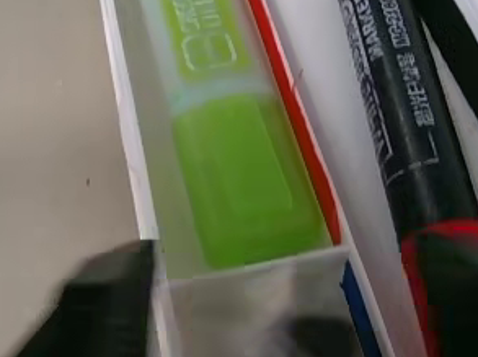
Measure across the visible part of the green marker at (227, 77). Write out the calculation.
Physical size ≈ 2.5 cm
Edges: (167, 95), (265, 66)
Size in the image = sqrt((265 - 167)^2 + (95 - 66)^2) = 102 px
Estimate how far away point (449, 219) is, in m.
0.129
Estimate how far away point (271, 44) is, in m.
0.160
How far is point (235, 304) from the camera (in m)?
0.128
